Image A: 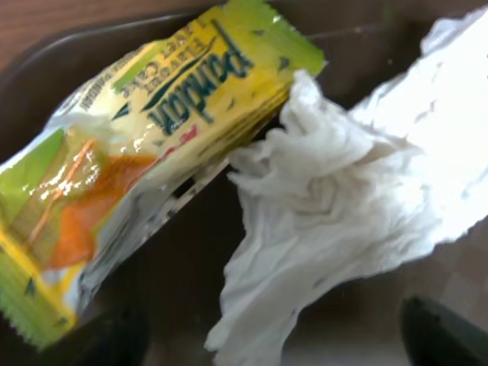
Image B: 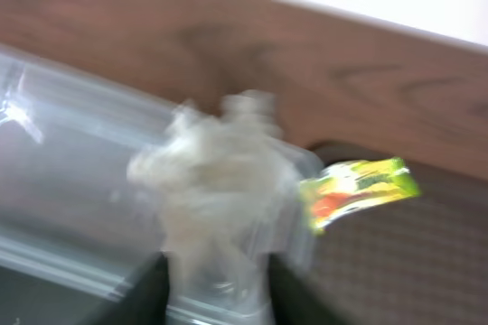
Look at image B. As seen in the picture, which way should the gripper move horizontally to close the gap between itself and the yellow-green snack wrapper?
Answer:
right
